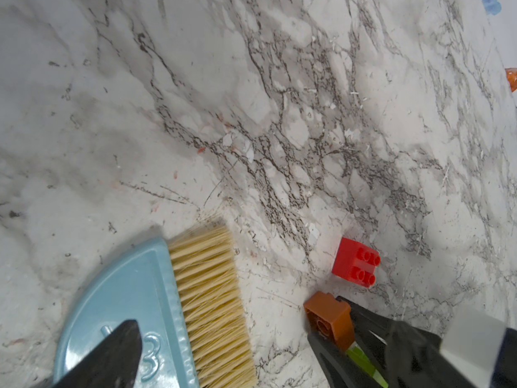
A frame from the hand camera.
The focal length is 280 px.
The arm's lateral step to align the jaws with the square red plastic brick at (x=356, y=260) is 8.0 cm to the right.
The axial distance from the jaws to the square red plastic brick at (x=356, y=260) is 11.8 cm.
